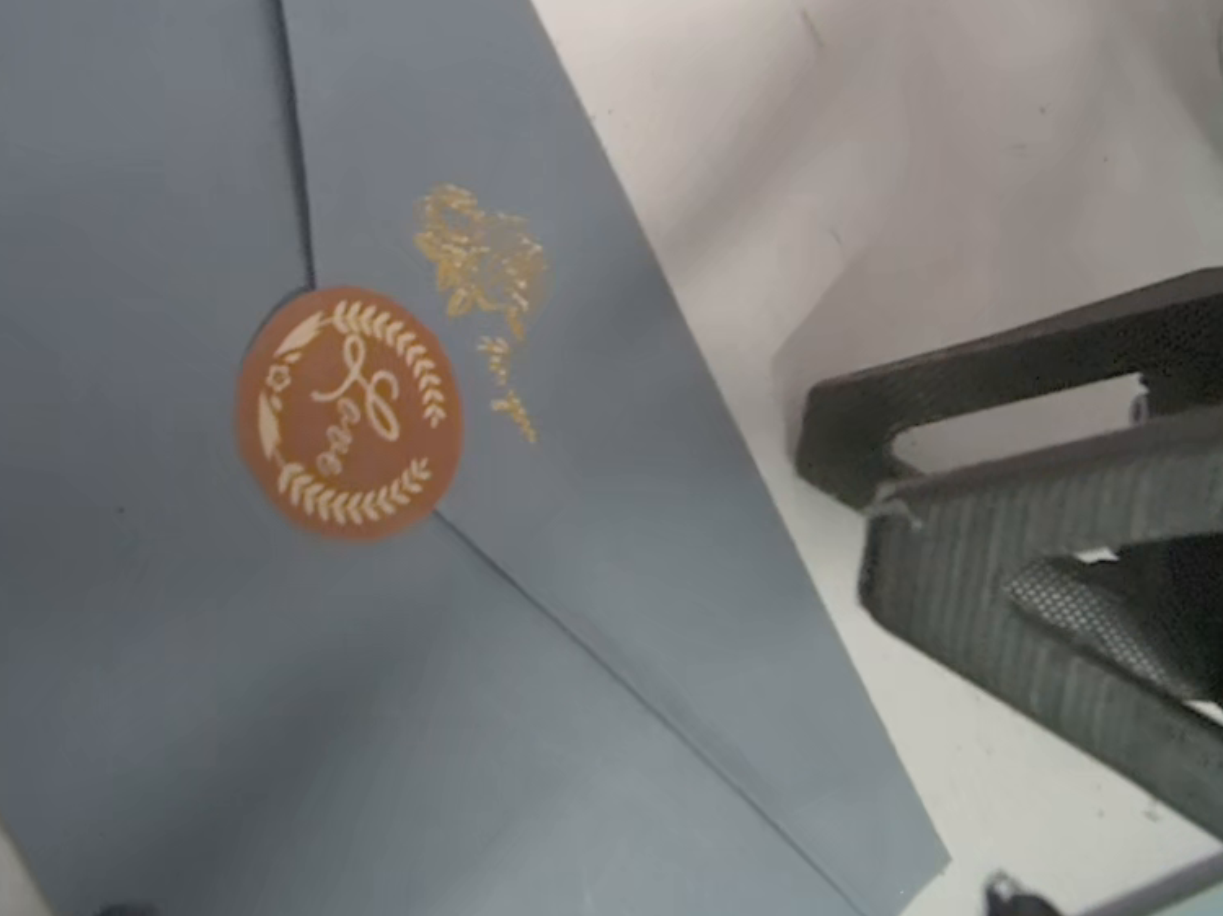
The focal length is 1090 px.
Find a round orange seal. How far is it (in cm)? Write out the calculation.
Pixel: (349, 414)
Edges: (237, 414), (463, 414)
Size in pixels = 463 − 237 = 226 px
Physical size ≈ 3.1 cm
Depth = focal length × physical size / size in pixels = 1090 × 3.1 / 226 = 15.0 cm
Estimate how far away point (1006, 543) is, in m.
0.126
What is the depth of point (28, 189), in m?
0.128
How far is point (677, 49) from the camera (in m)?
0.192
